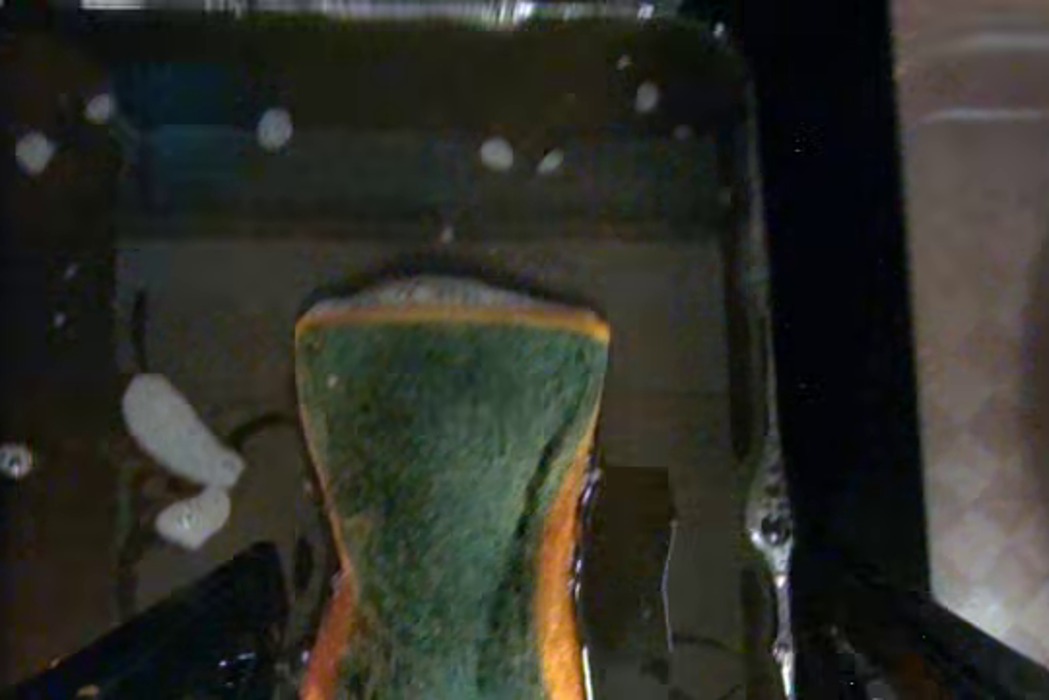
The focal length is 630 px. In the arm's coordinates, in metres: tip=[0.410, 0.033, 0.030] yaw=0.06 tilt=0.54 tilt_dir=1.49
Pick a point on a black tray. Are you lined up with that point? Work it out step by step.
Black tray: at (700, 389)
Spot straight below the gripper: (534, 555)
Error right in the image ≈ 0.036 m
Error up in the image ≈ 0.029 m
Image right, in the arm's axes = (cos(yaw), sin(yaw)) = (cos(0.06), sin(0.06)) = (0.998, 0.060)
Image up, in the arm's axes = (-sin(yaw), cos(yaw)) = (-0.060, 0.998)
Move = error right × image right + error up × image up = 0.036 × (0.998, 0.060) + 0.029 × (-0.060, 0.998) = (0.034, 0.031) m
New position = tip + move = (0.410, 0.033) + (0.034, 0.031) = (0.444, 0.064) m
Length of the move = √(0.034² + 0.031²) = 0.046 m
Lined up (within 0.02 m)? 0.046 ≥ 0.02, so no
